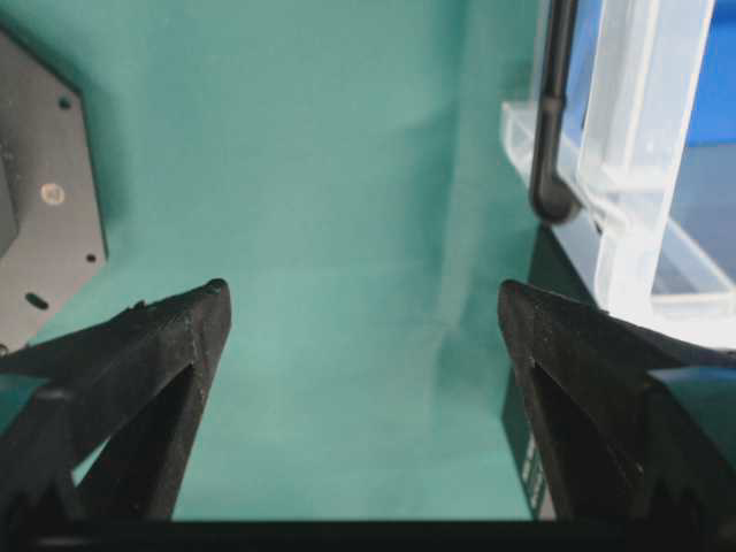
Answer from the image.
point (119, 361) distance from point (674, 176) (centimetres):
17.3
farther object (point (44, 268) | point (462, 373)):
point (462, 373)
depth to point (437, 334) (centimetres):
43.4
point (568, 77) camera distance (centimetres):
27.5
line length point (568, 77) to point (44, 268) (centimetres):
27.2
point (674, 176) depth from viewpoint (centimetres):
21.6
